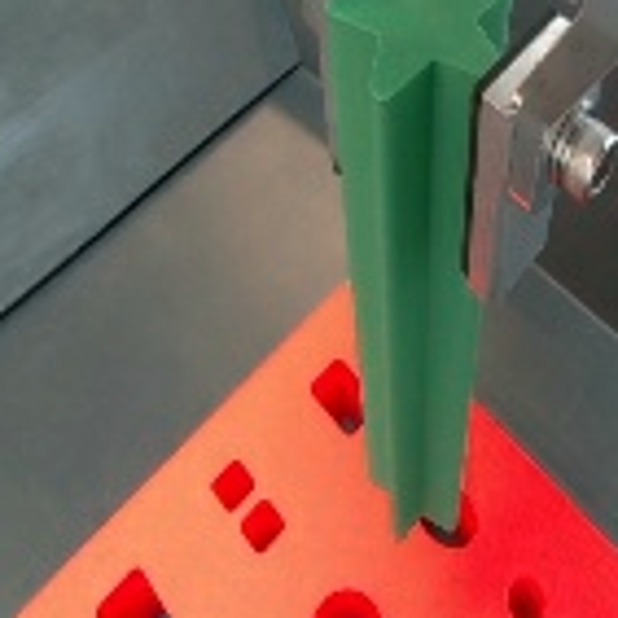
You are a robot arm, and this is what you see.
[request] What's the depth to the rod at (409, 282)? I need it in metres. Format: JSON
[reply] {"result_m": 0.15}
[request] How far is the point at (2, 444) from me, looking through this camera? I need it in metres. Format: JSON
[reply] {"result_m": 0.46}
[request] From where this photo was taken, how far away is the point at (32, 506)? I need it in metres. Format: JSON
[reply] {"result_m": 0.44}
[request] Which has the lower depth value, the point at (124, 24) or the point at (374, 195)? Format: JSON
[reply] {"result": "point at (374, 195)"}
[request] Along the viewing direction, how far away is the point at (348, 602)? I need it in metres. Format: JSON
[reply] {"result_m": 0.34}
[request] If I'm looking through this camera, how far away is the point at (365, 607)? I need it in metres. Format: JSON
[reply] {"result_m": 0.34}
